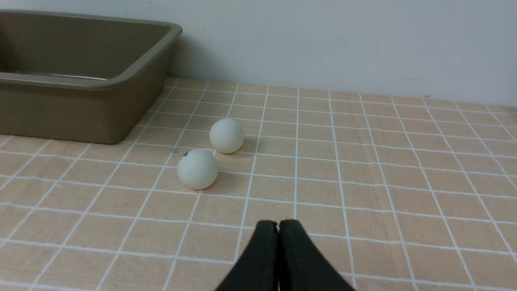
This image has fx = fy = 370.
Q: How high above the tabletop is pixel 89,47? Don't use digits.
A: two inches
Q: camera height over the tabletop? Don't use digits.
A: ten inches
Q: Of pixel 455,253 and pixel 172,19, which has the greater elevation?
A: pixel 172,19
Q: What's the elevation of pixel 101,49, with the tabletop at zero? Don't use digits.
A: two inches
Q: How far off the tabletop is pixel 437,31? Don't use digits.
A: four inches
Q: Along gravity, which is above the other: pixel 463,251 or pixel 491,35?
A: pixel 491,35
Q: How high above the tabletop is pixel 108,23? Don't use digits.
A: three inches
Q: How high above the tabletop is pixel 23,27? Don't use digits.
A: three inches
